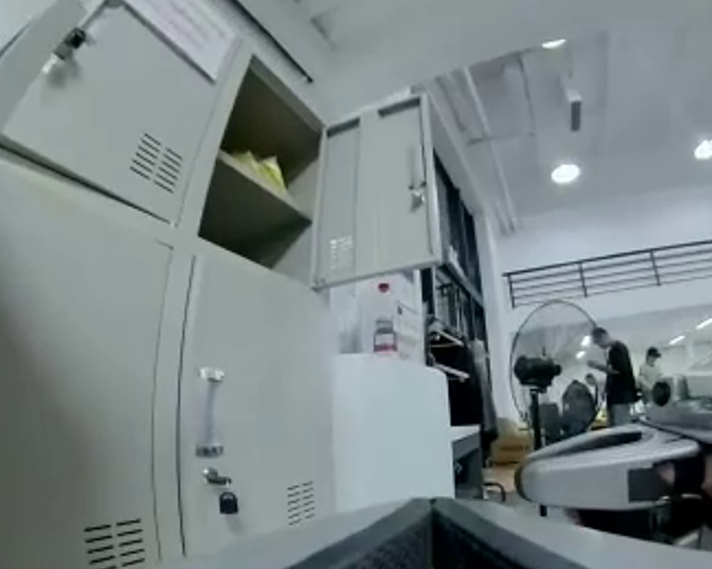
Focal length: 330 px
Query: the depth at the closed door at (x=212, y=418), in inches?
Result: 15.4
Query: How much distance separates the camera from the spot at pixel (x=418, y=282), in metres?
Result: 2.280
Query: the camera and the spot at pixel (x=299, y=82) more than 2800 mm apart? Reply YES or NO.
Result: NO
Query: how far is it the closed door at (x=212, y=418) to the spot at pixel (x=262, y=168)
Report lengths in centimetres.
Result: 55.4
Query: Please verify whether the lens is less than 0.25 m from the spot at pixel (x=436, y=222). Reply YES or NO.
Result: NO
